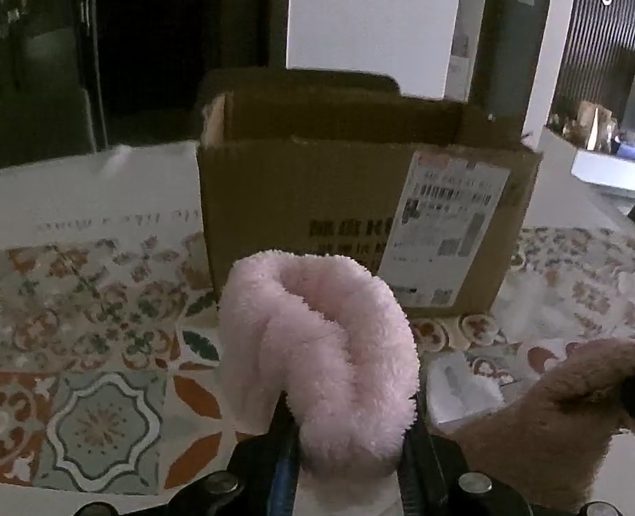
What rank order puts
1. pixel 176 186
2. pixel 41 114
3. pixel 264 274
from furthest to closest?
pixel 41 114 > pixel 176 186 > pixel 264 274

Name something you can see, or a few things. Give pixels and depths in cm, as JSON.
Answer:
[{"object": "open cardboard box", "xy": [352, 200], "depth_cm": 27.1}, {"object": "patterned tile-print runner", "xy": [7, 352], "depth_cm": 29.2}, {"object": "light pink fluffy sock", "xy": [325, 352], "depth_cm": 11.0}, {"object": "white paper", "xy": [463, 387], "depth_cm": 26.5}]

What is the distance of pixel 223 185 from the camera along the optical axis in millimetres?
255

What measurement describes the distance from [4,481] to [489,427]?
0.30 m

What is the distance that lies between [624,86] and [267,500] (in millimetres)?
3285

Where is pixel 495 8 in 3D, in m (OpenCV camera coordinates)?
(1.435, -2.147, 2.913)

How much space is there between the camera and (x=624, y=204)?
2307 mm

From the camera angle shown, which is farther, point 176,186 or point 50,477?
point 176,186

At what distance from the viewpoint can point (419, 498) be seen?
0.239 feet

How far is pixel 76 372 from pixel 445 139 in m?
0.39

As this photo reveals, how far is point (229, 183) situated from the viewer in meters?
0.26

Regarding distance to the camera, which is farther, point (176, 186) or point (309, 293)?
point (176, 186)

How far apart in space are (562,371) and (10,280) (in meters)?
0.48

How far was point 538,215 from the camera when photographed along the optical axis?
0.53 meters

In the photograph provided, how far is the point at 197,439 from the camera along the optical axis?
0.810 feet

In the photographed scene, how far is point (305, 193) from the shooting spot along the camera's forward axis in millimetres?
264

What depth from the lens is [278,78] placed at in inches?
27.82

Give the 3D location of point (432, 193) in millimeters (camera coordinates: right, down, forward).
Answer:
(76, -44, 275)
